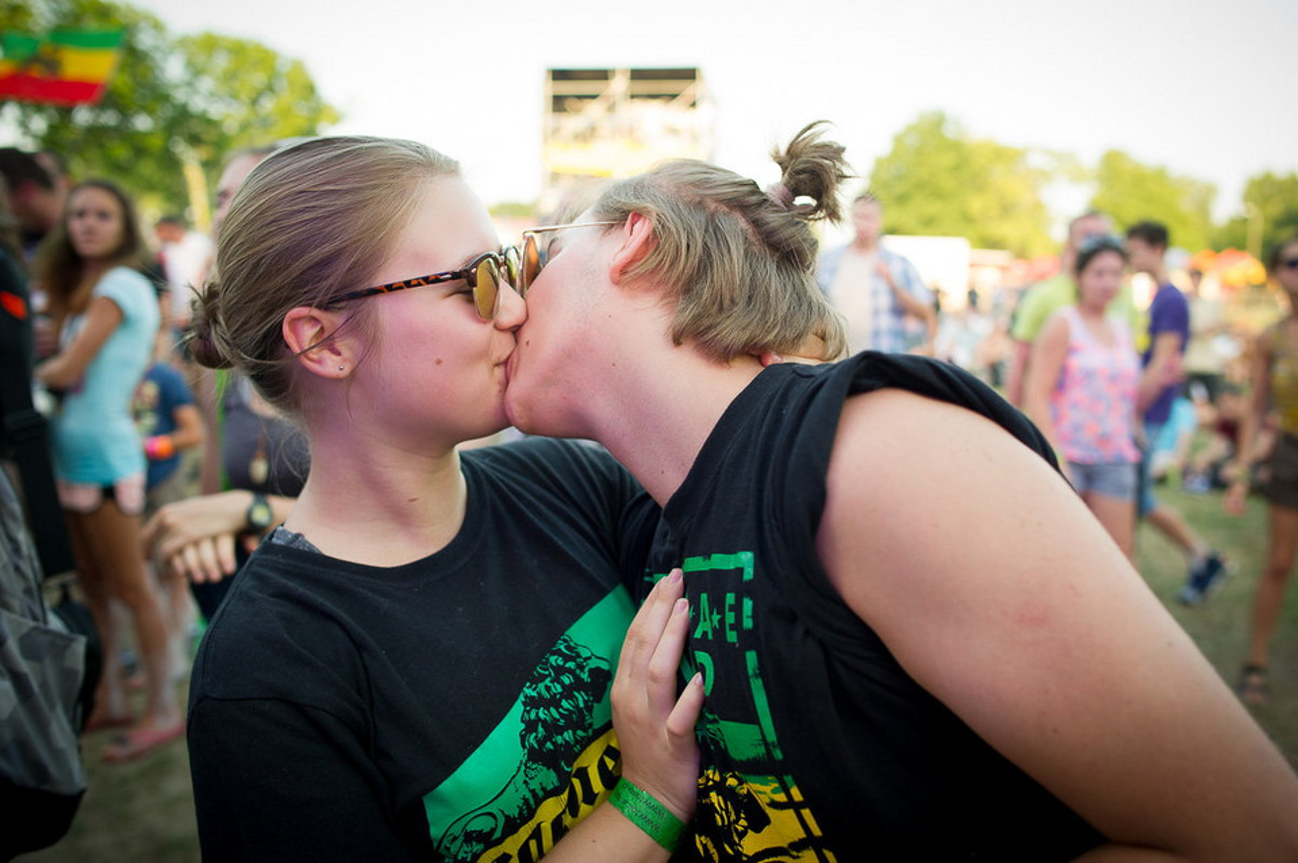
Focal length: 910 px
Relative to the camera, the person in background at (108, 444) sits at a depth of 245.8cm.
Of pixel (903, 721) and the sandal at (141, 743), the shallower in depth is pixel (903, 721).
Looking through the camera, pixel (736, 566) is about 101.7cm away.
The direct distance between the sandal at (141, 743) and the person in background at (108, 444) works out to 81.2cm.
